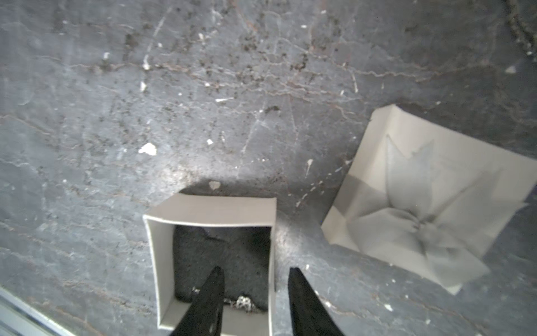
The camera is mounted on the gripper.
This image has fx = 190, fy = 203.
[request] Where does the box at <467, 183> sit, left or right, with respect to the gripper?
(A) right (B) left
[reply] A
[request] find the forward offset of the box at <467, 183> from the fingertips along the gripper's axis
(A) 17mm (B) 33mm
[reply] A
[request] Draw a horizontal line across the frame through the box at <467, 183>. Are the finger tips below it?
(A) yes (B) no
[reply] A
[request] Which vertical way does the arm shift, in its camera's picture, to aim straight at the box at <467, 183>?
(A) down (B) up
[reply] B
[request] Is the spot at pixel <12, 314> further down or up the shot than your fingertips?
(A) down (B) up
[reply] A
